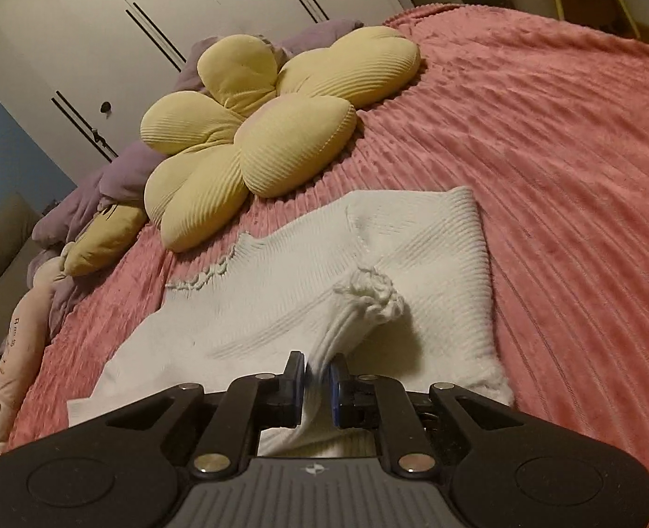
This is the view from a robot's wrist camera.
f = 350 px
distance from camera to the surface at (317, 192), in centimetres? 32.8 cm
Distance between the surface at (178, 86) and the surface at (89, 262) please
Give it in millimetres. 438 mm
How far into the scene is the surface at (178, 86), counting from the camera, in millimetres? 601 mm
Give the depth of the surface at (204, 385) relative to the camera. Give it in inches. 8.8 in
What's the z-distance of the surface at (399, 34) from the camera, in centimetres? 44.4 cm
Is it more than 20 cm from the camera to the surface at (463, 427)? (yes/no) no
